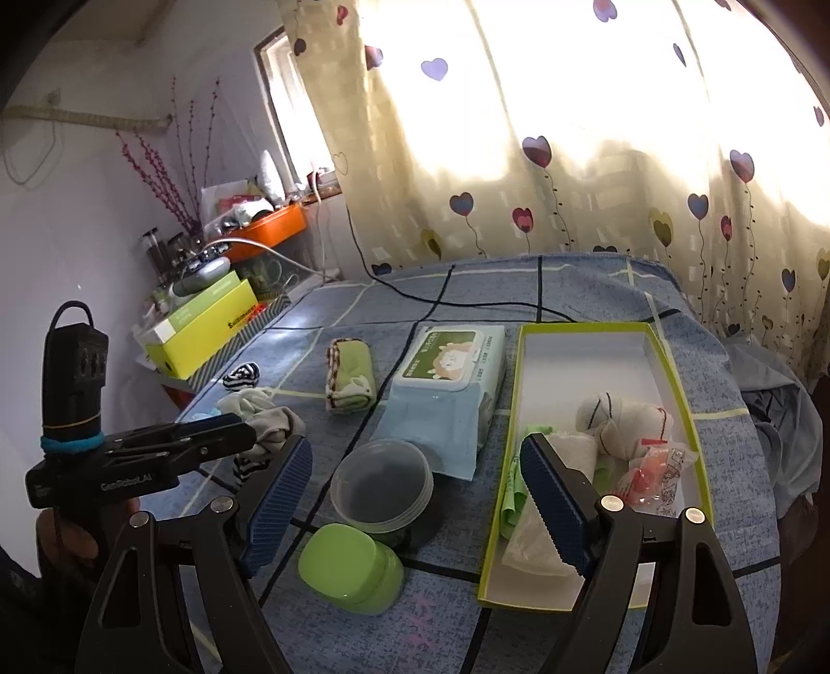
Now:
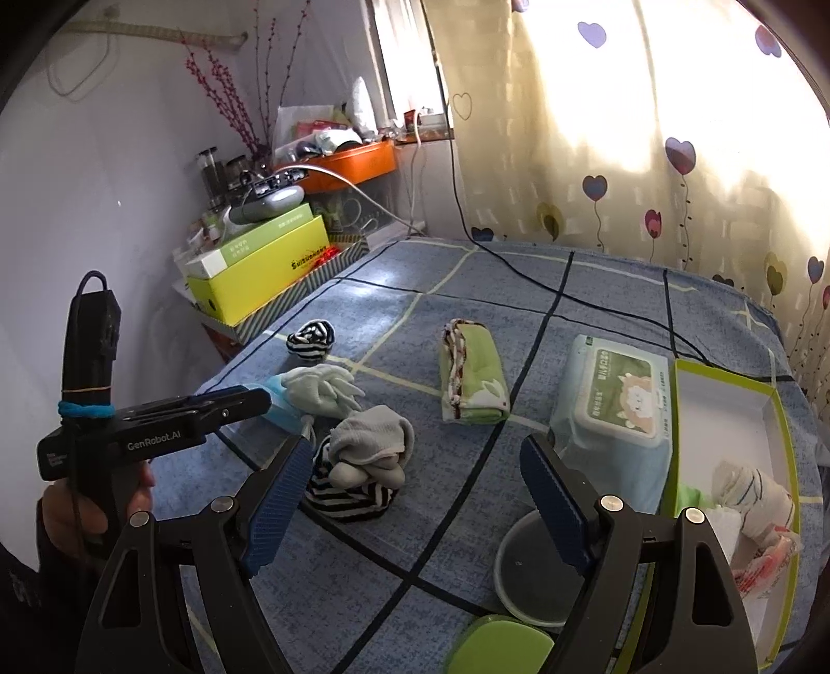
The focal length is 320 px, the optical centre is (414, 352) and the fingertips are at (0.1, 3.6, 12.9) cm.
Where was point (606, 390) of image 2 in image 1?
[424, 358]
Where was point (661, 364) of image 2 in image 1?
[492, 331]
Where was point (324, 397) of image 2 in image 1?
[245, 411]
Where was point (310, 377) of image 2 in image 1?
[234, 397]
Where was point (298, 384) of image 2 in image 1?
[225, 403]
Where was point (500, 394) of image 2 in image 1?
[364, 384]
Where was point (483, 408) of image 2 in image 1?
[351, 396]
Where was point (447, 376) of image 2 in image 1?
[327, 379]
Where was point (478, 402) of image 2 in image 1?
[346, 392]
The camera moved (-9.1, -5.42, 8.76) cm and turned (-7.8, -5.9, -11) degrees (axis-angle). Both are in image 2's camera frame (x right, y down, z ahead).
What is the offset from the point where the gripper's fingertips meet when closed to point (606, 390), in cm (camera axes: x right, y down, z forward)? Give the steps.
In image 1: (424, 358)
Lens distortion: too large to triangulate
Estimated depth ≈ 18.8 cm
Right of the camera ≈ 13.0 cm
Down from the camera ≈ 2.6 cm
Offset = (right, down, depth) − fingertips = (13.0, 2.6, 18.8) − (0.1, 3.6, 12.9) = (12.9, -1.0, 5.9) cm
Between the fingers? no
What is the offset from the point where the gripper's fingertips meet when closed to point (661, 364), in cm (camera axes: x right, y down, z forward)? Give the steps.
In image 1: (492, 331)
Lens distortion: too large to triangulate
Estimated depth ≈ 21.0 cm
Right of the camera ≈ 20.8 cm
Down from the camera ≈ 1.0 cm
Offset = (right, down, depth) − fingertips = (20.8, 1.0, 21.0) − (0.1, 3.6, 12.9) = (20.7, -2.6, 8.1) cm
Between the fingers? no
